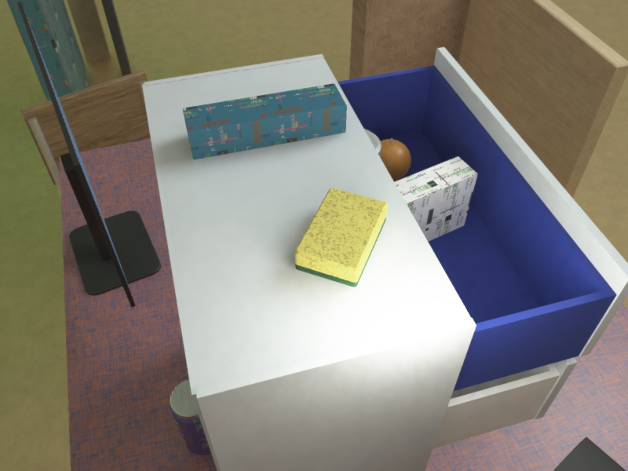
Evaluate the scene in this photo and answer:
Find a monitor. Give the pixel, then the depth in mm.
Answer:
(119,225), 1405 mm

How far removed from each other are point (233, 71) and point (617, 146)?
2867 mm

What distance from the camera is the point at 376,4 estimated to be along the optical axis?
221.4cm

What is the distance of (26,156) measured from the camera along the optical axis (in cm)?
303.7

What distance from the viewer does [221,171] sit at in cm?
63.2

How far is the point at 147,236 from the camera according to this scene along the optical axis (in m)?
1.380

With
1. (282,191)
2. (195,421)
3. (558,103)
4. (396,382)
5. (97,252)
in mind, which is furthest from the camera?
(558,103)

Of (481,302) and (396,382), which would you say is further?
(481,302)

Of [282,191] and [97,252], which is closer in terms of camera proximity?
[282,191]

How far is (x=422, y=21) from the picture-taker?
2.331 metres

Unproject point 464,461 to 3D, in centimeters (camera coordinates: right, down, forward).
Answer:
(26.4, 39.6, 102.7)

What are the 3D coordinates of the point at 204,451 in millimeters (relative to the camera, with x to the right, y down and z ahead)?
(-191, 378, 1022)

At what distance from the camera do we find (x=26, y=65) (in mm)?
3631

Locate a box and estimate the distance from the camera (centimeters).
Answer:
(264, 120), 63.3 centimeters

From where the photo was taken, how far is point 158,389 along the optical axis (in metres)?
1.124

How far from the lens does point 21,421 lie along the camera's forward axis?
2057 mm

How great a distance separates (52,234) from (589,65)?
2.271 m

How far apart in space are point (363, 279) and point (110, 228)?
101.8 centimetres

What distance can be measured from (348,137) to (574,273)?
283 millimetres
